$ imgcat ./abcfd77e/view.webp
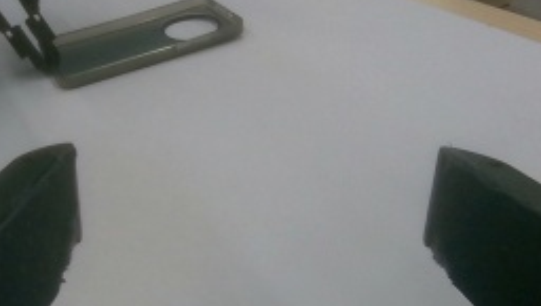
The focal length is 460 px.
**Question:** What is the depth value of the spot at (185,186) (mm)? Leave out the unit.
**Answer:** 258

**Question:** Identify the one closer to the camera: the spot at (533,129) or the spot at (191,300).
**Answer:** spot at (191,300)

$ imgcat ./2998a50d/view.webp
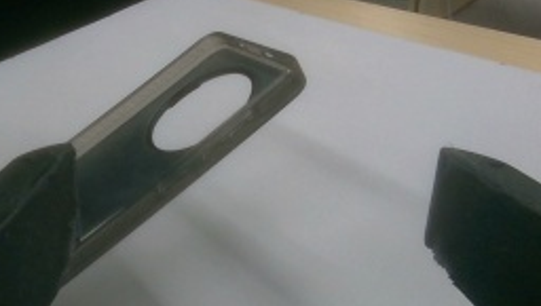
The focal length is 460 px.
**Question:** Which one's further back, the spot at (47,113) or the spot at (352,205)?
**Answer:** spot at (47,113)

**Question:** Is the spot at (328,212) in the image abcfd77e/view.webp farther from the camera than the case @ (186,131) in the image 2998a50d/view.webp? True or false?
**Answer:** false

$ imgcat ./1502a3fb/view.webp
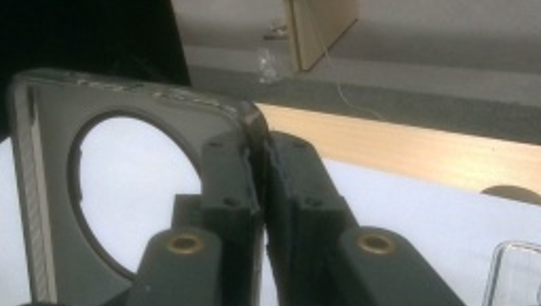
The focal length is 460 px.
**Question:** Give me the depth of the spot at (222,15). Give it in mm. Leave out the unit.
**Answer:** 2485

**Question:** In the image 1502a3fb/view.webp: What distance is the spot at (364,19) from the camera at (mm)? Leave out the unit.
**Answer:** 2291

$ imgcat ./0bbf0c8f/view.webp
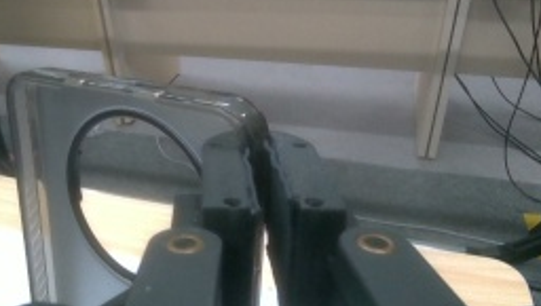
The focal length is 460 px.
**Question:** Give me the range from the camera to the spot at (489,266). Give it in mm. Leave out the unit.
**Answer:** 420

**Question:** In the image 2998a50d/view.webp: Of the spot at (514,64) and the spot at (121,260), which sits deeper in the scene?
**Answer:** spot at (514,64)

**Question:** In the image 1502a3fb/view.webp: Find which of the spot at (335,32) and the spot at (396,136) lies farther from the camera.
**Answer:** spot at (335,32)

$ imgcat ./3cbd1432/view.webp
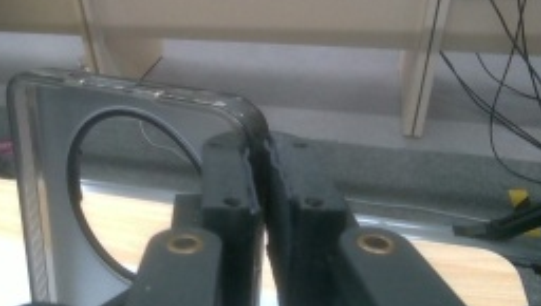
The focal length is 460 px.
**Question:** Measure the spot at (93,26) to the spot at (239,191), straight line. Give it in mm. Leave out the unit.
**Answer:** 1756

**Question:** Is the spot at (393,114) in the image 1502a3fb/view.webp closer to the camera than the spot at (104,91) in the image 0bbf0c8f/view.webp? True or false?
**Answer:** false

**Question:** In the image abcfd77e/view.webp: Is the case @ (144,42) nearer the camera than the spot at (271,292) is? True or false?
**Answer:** false

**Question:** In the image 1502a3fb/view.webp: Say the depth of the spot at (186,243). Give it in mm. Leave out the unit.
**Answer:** 72

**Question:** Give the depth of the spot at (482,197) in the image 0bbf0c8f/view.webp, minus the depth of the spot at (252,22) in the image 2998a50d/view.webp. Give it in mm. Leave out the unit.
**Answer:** 1094

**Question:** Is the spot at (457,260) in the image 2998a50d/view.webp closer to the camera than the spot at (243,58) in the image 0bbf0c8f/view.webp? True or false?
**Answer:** true

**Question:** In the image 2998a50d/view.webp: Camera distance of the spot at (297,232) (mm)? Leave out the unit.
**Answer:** 257

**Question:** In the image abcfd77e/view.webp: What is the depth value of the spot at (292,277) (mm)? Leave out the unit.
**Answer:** 218

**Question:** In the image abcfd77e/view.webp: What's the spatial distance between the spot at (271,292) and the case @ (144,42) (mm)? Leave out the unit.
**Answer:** 256

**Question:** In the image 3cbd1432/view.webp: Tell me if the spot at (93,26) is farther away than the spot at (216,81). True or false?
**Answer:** false

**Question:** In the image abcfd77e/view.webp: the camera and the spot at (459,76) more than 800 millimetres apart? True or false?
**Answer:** false

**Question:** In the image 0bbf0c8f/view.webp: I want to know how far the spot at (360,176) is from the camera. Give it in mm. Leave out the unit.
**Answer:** 1662

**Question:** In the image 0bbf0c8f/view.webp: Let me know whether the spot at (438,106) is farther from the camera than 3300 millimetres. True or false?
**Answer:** false

